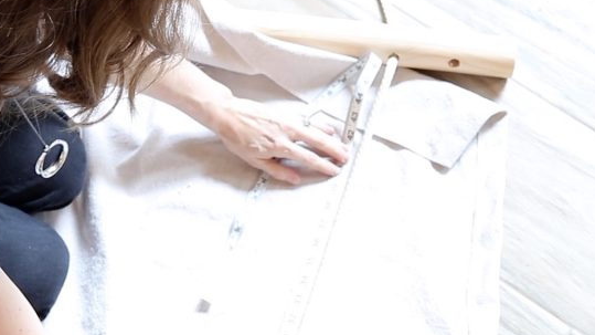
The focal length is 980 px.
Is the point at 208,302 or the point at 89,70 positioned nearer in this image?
the point at 89,70

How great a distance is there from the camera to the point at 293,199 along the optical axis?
1218mm

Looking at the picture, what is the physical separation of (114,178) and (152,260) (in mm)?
116

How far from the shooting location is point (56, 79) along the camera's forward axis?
2.31 feet

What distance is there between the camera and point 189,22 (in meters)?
1.16

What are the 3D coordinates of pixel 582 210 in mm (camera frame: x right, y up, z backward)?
(363, -56, -1285)

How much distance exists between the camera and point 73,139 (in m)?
1.15

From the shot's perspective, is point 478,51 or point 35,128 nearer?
point 35,128

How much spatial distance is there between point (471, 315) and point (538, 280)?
0.11m

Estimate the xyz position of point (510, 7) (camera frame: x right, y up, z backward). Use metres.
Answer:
(0.29, 0.22, -1.38)

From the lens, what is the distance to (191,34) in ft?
3.06

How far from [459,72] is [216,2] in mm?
335

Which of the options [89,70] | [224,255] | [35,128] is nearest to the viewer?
[89,70]

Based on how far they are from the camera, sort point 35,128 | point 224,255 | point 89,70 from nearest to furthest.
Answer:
point 89,70 → point 35,128 → point 224,255

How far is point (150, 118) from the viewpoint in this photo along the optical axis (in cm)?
124

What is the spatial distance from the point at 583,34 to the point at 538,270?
1.12ft

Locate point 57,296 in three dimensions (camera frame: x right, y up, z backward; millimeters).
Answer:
(-283, -153, -1132)

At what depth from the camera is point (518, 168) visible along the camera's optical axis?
130cm

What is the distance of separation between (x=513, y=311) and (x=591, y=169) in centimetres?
22

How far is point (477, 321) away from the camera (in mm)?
1193

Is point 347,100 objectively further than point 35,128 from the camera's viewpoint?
Yes

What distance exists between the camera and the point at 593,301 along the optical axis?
1247mm

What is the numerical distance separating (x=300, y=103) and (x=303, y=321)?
0.97 ft
